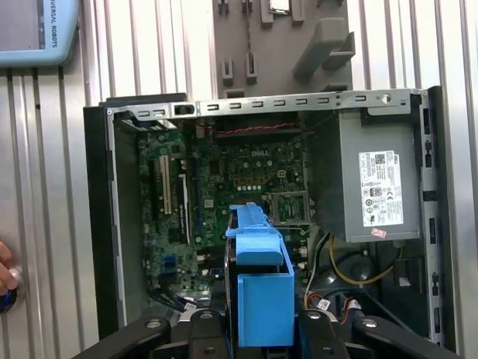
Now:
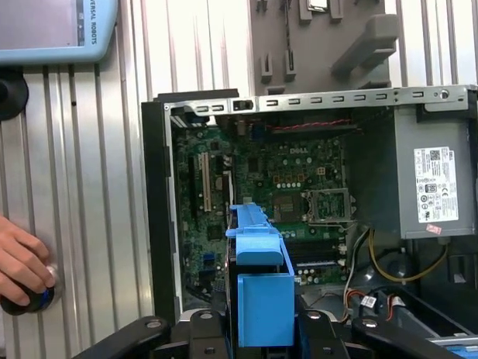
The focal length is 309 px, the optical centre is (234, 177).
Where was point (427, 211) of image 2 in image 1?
[372, 215]
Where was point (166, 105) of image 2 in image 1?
[109, 109]
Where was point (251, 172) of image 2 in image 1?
[212, 175]
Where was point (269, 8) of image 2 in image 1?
[232, 10]
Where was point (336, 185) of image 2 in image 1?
[298, 188]
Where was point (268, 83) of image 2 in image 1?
[230, 86]
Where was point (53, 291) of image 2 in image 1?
[15, 293]
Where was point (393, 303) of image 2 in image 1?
[350, 306]
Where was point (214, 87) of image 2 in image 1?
[176, 89]
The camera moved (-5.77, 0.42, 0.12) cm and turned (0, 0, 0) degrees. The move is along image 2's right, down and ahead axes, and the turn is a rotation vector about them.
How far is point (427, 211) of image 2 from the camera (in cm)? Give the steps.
Same point in image 1: (372, 215)
Lens distortion: small
Without the rotation = (372, 215) rotated by (0, 0, 0) degrees = (372, 215)
Shift in x = 372 - 427 = -55 px
Pixels from centre = 372 - 234 = 138 px
Depth = (focal length · move right - pixels from centre · move ahead) / shift = (309 · (-5.77) - 138 · 0.12) / (-55) = (-1782.93 - 16.56) / (-55) = -1799.49 / (-55) = 32.7 cm
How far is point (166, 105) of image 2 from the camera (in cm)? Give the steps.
Same point in image 1: (109, 109)
Lens distortion: small
Without the rotation = (109, 109) rotated by (0, 0, 0) degrees = (109, 109)
Shift in x = 109 - 166 = -57 px
Pixels from centre = 109 - 234 = -125 px
Depth = (focal length · move right - pixels from centre · move ahead) / shift = (309 · (-5.77) - (-125) · 0.12) / (-57) = (-1782.93 - (-15)) / (-57) = -1767.93 / (-57) = 31.0 cm
